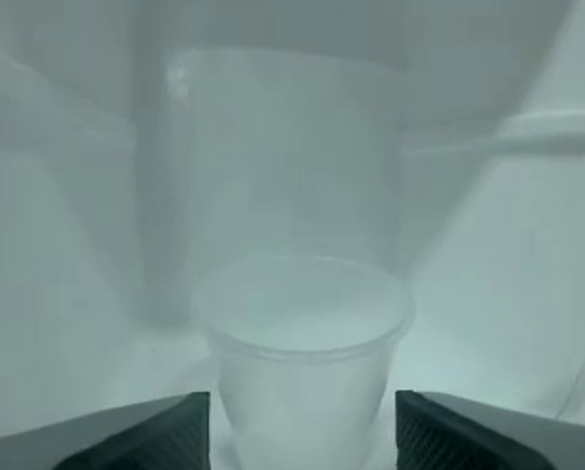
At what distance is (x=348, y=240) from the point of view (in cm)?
22.6

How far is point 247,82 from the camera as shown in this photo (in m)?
0.180

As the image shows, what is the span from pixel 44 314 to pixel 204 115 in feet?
0.559

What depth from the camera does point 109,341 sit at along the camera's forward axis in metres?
0.180

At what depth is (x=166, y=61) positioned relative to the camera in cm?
16.4

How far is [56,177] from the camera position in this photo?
0.482 ft

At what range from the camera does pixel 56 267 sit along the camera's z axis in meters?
0.156

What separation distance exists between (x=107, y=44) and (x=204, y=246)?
5.79 inches

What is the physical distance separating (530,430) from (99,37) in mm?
261

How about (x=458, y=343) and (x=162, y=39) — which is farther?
(x=458, y=343)

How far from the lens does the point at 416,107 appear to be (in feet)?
0.678

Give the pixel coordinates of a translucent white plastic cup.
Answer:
[304, 383]

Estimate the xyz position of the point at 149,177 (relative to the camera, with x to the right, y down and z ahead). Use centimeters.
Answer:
(-9.4, -3.8, 17.7)

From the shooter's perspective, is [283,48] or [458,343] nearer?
[283,48]

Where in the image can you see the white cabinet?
(268, 58)

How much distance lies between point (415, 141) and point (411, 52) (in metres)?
0.071

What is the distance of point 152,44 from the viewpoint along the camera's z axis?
15.9 cm

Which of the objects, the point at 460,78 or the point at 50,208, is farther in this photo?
the point at 460,78

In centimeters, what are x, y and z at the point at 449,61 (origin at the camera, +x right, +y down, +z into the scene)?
(12.3, -14.1, 19.4)
